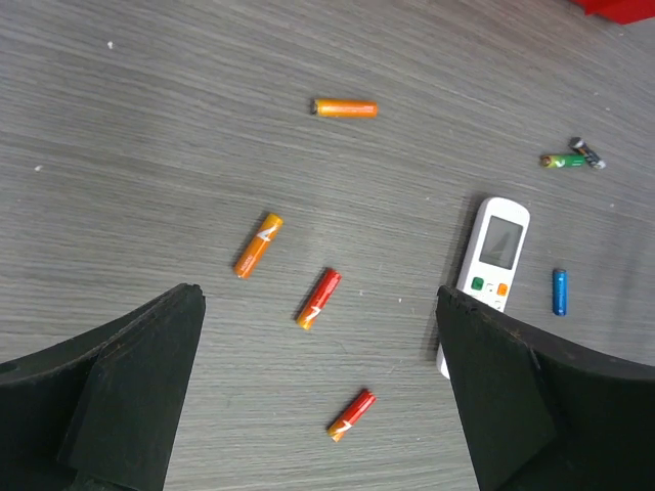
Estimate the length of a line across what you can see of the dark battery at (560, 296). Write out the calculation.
True span ≈ 4.4 cm
Edge pixels: (560, 269), (560, 315)
Apparent span = 315 − 269 = 46 px
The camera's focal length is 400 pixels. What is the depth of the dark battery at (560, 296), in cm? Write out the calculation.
Depth = focal length × true span / apparent span = 400 × 4.4 / 46 = 38.3 cm
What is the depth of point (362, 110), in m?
0.26
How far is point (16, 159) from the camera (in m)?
0.19
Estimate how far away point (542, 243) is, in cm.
35.4
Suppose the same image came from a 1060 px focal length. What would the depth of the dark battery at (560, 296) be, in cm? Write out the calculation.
Depth = focal length × true span / apparent span = 1060 × 4.4 / 46 = 101.4 cm
